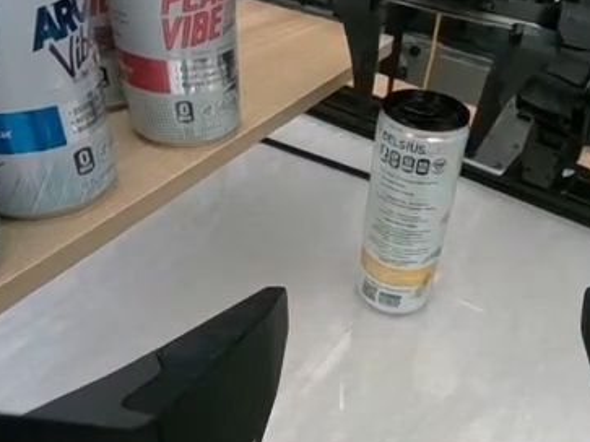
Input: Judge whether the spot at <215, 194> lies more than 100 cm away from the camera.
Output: no
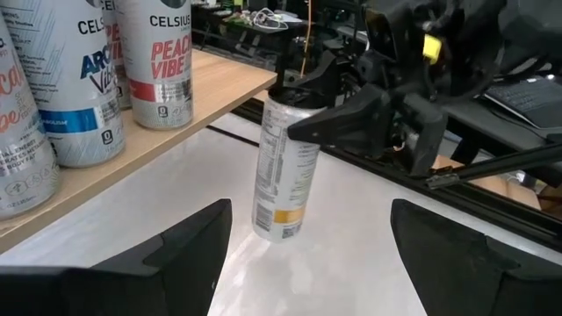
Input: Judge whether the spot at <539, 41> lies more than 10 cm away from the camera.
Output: yes
